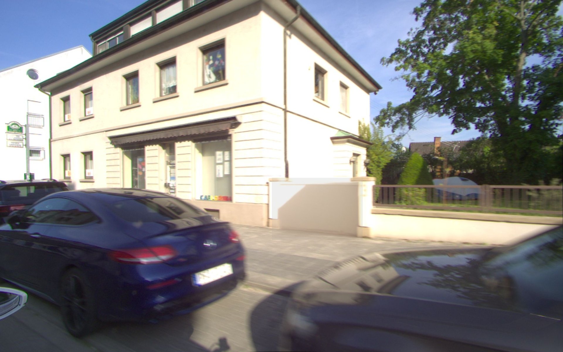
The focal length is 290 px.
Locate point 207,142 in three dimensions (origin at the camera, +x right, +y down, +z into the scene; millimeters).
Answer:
(-2890, -1439, 11130)

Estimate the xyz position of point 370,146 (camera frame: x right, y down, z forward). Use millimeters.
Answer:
(4878, -1853, 15915)

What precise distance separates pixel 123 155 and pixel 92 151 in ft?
10.3

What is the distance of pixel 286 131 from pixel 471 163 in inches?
676

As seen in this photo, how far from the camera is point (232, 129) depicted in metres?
9.51

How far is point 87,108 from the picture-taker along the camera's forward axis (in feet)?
51.4

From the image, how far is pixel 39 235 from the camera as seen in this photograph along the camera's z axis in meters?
3.27

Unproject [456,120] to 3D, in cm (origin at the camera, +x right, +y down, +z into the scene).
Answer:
(1088, -368, 1798)

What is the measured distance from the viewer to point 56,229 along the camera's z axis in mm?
3243

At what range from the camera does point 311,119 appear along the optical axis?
11518mm

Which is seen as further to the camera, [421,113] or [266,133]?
[421,113]

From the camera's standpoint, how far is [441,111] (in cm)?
1650

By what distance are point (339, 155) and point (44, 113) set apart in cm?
2677

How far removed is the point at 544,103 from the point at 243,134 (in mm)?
14192

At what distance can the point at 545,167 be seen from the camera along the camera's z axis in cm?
1543

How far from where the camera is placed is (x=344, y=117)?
14.5 meters

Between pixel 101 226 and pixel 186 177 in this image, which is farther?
pixel 186 177

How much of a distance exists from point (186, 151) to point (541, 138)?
52.5 ft

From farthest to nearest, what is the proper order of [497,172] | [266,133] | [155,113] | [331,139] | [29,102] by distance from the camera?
[29,102]
[497,172]
[331,139]
[155,113]
[266,133]

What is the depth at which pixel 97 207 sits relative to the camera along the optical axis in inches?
124

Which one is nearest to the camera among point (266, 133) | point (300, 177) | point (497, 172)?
point (266, 133)

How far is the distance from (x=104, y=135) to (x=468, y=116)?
1927 cm
